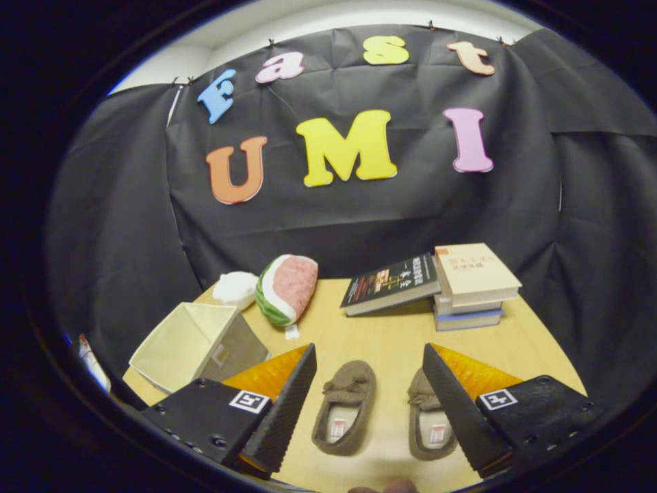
Question: How far off is the watermelon-slice plush at (287, 288) from whoever took this picture?
Answer: Roughly 0.573 meters

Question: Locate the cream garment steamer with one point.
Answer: No cream garment steamer in this image

Question: Do you have the small white plush in sight?
Answer: Yes

Question: Give the pixel coordinates of the dark-covered book.
Answer: (391, 283)

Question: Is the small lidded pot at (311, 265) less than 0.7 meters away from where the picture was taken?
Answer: Small lidded pot not visible

